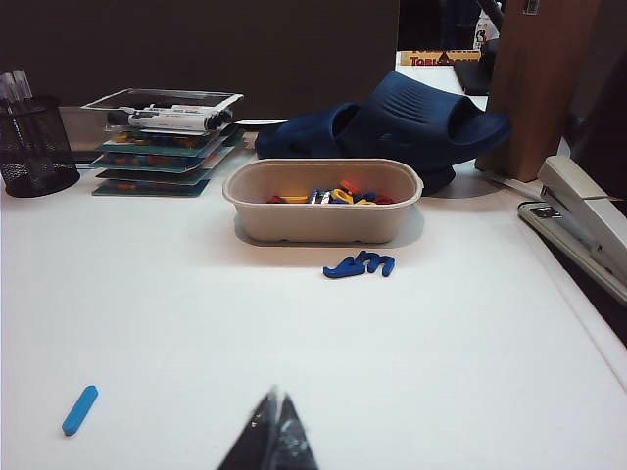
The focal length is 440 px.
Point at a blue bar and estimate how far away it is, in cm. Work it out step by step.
Pixel: (81, 409)
Edges: (65, 435), (94, 384)
Apparent span = √((94 - 65)² + (435 - 384)²) = 59 px
Real span ≈ 3.3 cm
Depth = focal length · real span / apparent span = 440 · 3.3 / 59 = 24.6 cm
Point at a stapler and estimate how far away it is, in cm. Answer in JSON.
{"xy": [583, 220], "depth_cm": 38.5}
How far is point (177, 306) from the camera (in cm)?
35.2
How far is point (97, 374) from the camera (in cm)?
29.4
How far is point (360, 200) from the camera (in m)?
0.46
